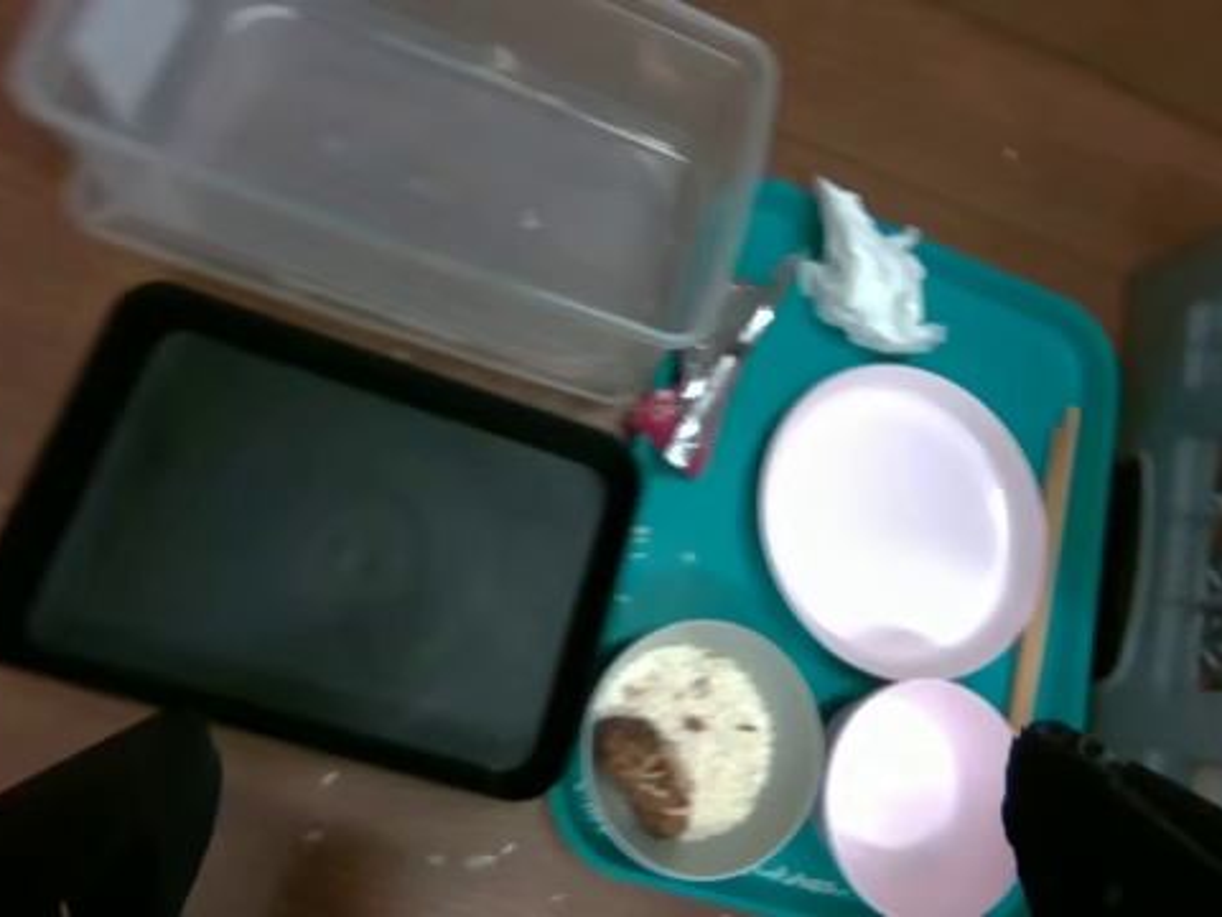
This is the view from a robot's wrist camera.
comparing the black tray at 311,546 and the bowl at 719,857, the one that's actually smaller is the bowl.
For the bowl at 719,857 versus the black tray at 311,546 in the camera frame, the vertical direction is down.
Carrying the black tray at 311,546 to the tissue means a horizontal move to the right in the frame.
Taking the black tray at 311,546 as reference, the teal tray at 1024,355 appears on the right side in the photo.
